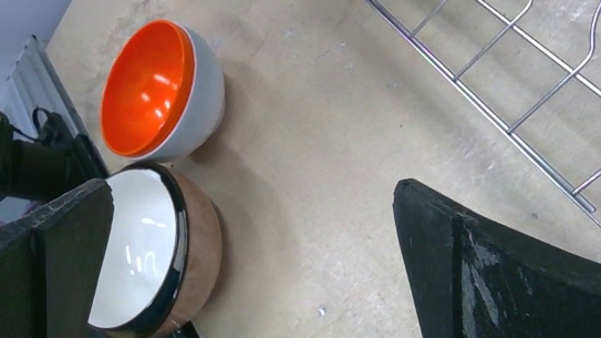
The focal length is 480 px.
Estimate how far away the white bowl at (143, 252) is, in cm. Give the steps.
Physical size ≈ 10.2 cm
Opposite edges: (130, 322), (150, 171)
Size in the image = √((150 - 130)² + (322 - 171)²) = 152 px
Depth = focal length · physical size / size in the image = 480 · 10.2 / 152 = 32.2 cm
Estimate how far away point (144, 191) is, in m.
0.350
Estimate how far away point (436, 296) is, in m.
0.116
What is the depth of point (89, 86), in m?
0.590
